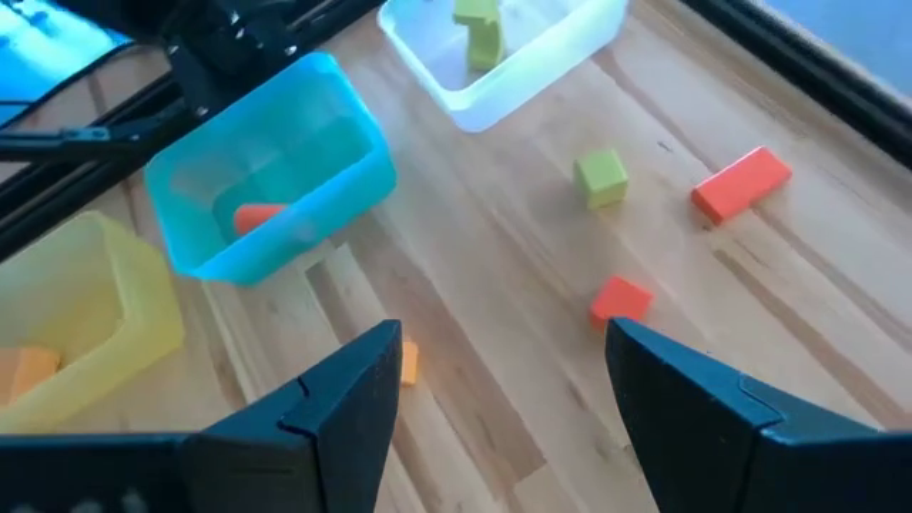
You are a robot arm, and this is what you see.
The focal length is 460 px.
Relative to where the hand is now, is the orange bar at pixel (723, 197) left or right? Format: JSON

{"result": "right"}

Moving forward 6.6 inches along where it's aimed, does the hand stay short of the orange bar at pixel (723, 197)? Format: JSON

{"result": true}

